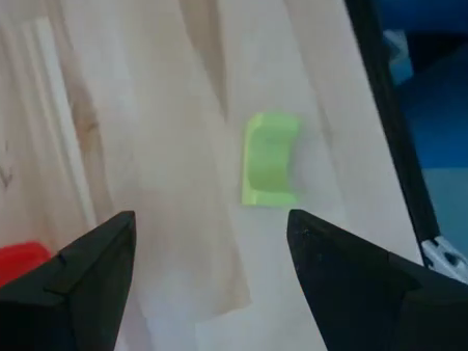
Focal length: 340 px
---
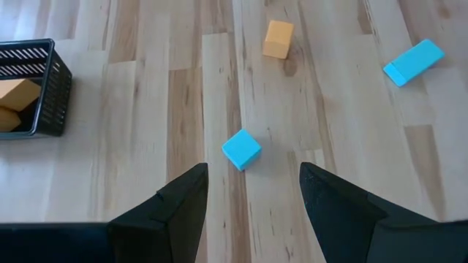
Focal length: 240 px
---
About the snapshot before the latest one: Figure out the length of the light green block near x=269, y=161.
approx. 6.2 cm
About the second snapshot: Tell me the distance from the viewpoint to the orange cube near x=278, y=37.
approx. 27.2 cm
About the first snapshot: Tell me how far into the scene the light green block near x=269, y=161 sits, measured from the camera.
approx. 24.3 cm
